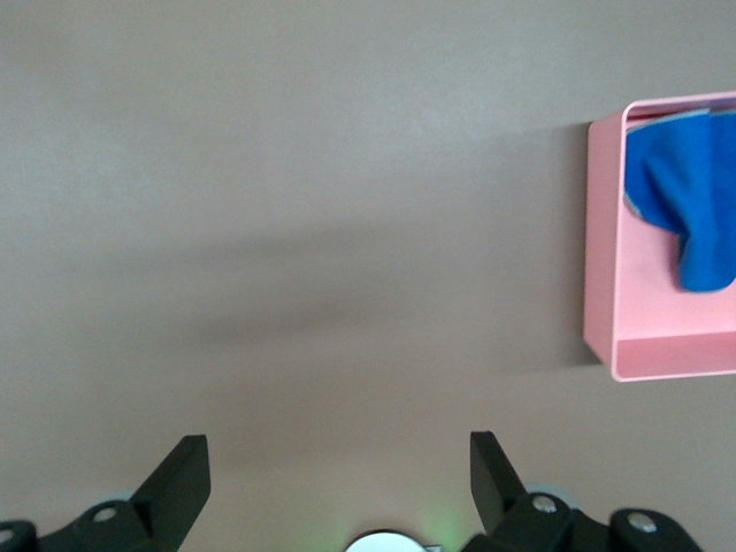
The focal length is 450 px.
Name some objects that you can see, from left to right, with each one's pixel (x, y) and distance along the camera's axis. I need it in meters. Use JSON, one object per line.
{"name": "pink plastic bin", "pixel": [638, 321], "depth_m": 0.624}
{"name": "blue cloth", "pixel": [680, 174], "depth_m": 0.538}

